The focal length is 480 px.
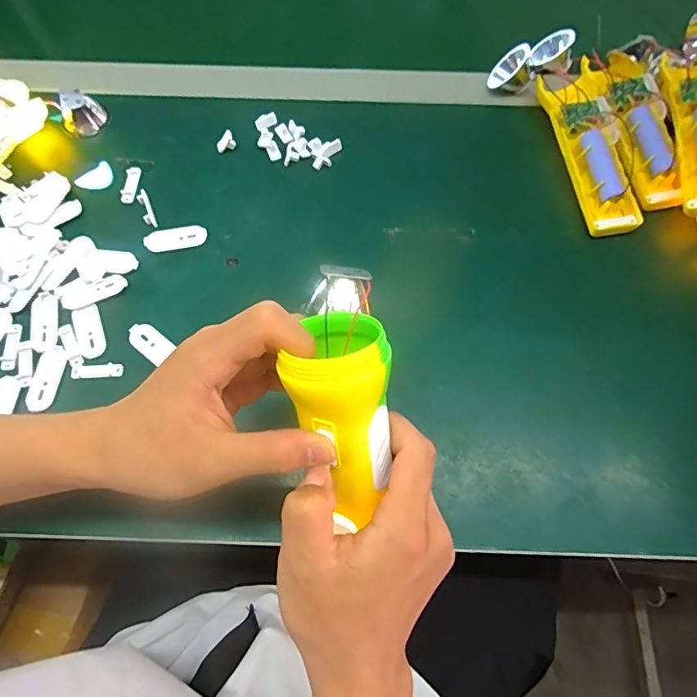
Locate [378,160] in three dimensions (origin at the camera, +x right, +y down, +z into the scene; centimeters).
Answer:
(2.7, -17.0, 42.9)

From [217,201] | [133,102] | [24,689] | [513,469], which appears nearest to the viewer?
[24,689]

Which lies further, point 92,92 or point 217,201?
point 92,92

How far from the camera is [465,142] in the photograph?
43.5 cm

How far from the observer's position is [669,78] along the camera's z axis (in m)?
0.42

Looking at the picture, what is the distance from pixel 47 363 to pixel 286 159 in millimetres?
262

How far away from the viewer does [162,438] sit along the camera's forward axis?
0.21m

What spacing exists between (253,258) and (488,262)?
0.648 ft

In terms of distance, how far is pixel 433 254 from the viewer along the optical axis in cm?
40.2

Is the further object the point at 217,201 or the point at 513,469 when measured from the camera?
the point at 217,201

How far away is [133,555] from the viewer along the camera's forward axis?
796mm

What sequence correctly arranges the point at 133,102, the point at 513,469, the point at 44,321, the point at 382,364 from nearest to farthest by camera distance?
the point at 382,364 → the point at 513,469 → the point at 44,321 → the point at 133,102

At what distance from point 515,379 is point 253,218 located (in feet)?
0.84

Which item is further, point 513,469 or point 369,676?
point 513,469

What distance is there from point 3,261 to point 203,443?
301mm

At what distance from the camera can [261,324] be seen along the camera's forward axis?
19.9cm

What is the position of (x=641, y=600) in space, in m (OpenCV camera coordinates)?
(0.553, 0.474, 0.896)

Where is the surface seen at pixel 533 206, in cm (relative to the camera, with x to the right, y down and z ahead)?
(16.0, -12.2, 40.9)

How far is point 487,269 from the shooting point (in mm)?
394

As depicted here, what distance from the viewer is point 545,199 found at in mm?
411

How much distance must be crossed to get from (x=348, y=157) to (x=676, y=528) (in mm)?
387

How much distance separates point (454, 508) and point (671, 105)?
397 mm

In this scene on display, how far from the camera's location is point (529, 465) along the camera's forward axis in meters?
0.34
